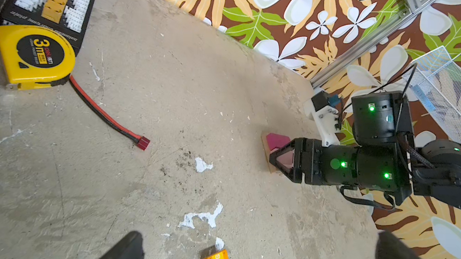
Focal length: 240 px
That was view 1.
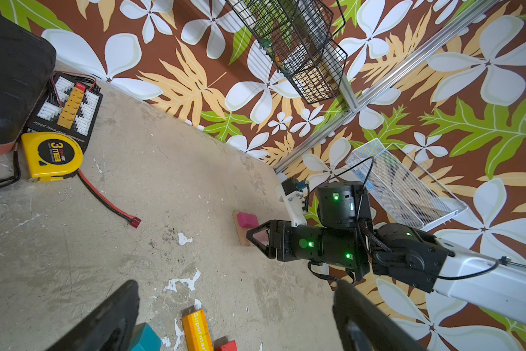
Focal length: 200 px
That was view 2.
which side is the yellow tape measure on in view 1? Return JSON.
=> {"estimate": "left"}
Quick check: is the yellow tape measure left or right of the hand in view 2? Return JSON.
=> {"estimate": "left"}
